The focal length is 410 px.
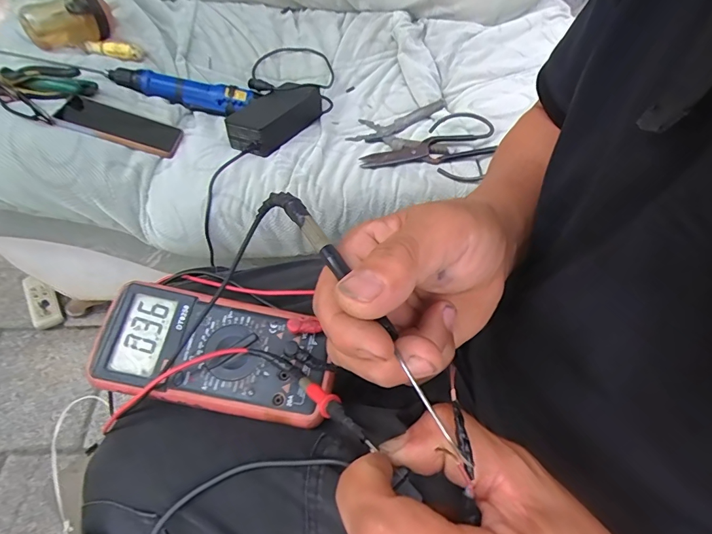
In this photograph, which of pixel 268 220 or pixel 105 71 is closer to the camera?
pixel 268 220

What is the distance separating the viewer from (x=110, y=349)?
0.32m

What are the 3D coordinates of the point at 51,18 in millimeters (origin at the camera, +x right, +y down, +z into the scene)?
(-467, -380, 635)

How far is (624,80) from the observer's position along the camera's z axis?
209mm

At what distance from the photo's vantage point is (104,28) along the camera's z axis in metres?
0.74

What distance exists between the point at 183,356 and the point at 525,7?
0.93m

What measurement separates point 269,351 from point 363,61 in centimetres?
67.7

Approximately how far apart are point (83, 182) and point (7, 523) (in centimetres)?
57.6

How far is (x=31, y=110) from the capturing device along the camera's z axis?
582 millimetres

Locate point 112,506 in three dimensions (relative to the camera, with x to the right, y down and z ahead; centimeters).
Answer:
(-17.2, 17.0, 29.4)

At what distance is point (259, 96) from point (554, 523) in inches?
28.72

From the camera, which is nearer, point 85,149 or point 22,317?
point 85,149

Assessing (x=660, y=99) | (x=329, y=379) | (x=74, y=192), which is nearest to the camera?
(x=660, y=99)

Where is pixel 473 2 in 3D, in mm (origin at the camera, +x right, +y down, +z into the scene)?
(236, -531, 835)

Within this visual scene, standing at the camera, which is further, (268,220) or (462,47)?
(462,47)

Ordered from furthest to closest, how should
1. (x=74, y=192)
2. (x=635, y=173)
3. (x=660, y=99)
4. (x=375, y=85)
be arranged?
(x=375, y=85)
(x=74, y=192)
(x=635, y=173)
(x=660, y=99)

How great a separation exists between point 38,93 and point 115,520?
62.8cm

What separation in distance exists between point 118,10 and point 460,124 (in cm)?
61.4

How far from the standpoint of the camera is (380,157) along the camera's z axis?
62.7cm

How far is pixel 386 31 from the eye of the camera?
834 millimetres

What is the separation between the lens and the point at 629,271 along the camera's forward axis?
0.634 feet

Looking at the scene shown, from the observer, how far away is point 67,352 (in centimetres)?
83.6

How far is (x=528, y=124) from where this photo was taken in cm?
38.1
